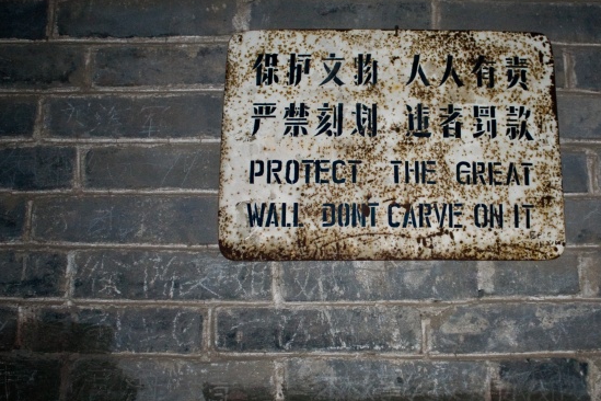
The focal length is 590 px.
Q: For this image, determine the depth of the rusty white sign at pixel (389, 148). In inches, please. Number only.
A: 41.1
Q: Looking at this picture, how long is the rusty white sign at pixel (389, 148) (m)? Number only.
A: 0.599
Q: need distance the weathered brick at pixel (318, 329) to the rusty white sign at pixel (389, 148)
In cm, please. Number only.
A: 34.1
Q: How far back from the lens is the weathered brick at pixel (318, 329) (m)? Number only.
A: 1.018
